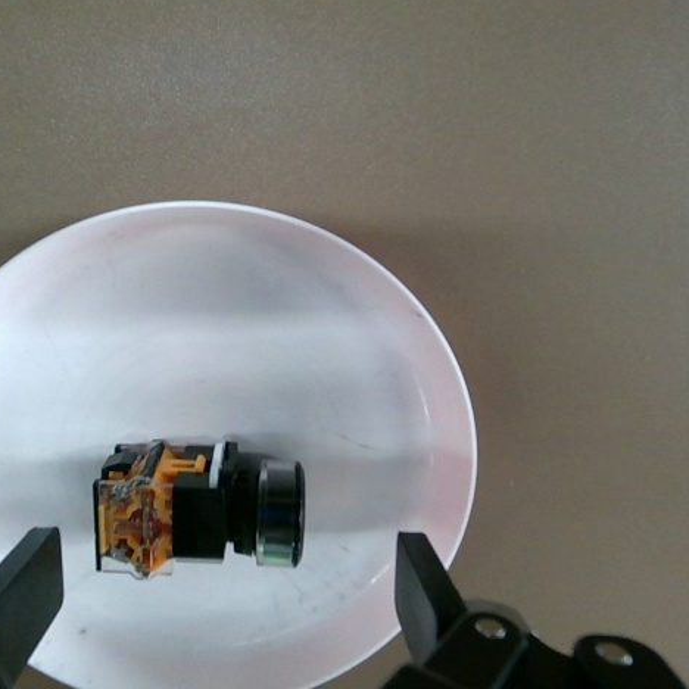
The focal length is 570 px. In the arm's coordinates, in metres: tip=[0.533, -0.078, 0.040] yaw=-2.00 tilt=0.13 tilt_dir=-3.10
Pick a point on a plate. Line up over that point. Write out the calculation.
Plate: pixel (190, 320)
Going straight down, the gripper lands at: (233, 513)
Error right in the picture ≈ -0.012 m
Error up in the picture ≈ 0.058 m
Picture right, in the arm's axes = (cos(yaw), sin(yaw)) = (cos(-2.00), sin(-2.00)) = (-0.416, -0.909)
Picture up, in the arm's axes = (-sin(yaw), cos(yaw)) = (0.909, -0.416)
Move = error right × picture right + error up × picture up = -0.012 × (-0.416, -0.909) + 0.058 × (0.909, -0.416) = (0.058, -0.013) m
New position = tip + move = (0.533, -0.078) + (0.058, -0.013) = (0.591, -0.091) m
Distance to move = √(0.058² + (-0.013)²) = 0.059 m
Lined up to begin with (within 0.02 m)? 0.059 ≥ 0.02, so no
